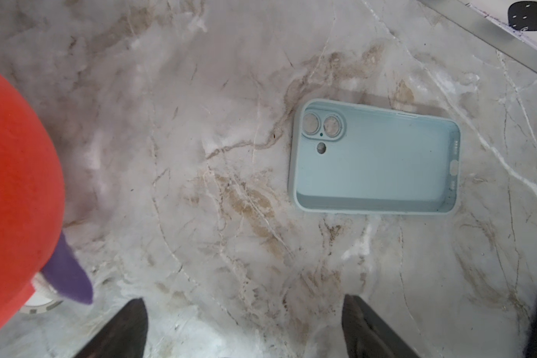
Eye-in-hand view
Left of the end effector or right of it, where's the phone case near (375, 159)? My answer: right.
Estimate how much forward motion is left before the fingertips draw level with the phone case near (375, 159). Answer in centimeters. About 12.1 centimeters.
